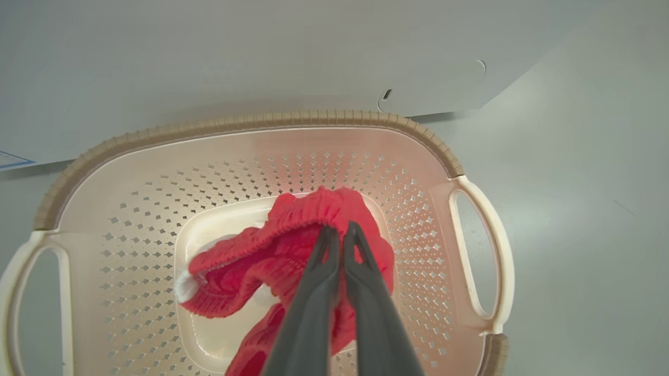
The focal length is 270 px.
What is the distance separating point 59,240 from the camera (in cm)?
15.5

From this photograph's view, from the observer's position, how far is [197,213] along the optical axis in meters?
0.265

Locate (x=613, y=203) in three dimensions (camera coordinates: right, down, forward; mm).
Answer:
(421, 24, 378)

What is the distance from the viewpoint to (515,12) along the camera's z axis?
176mm

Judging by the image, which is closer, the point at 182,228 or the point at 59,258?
the point at 59,258

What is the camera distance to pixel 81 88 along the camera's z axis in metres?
0.159

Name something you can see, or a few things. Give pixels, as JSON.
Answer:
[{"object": "red garment", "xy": [284, 252]}, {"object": "blue sticker", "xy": [3, 158]}]

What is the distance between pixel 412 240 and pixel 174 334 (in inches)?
9.38

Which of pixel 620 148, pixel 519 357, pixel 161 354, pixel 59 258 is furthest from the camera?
pixel 620 148

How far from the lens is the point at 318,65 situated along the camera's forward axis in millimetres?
192

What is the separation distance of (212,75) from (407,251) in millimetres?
223

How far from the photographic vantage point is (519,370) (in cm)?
30.0

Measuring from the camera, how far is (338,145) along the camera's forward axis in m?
0.207

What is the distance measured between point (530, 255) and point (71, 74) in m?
0.471

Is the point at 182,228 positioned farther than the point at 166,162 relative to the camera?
Yes

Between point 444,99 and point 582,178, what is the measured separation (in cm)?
27.2

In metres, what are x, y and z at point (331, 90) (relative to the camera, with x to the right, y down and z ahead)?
(-0.003, -0.084, 0.230)

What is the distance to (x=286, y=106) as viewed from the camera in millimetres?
239
